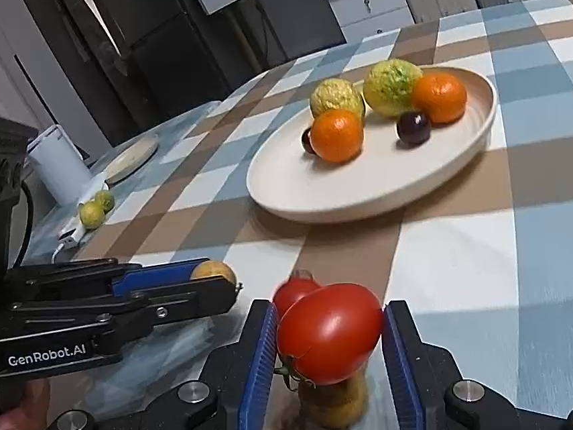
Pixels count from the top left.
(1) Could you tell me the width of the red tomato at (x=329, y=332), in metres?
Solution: roughly 0.03 metres
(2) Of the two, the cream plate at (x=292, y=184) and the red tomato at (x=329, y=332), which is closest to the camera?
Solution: the red tomato
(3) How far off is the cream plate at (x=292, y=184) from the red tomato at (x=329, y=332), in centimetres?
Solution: roughly 22 centimetres
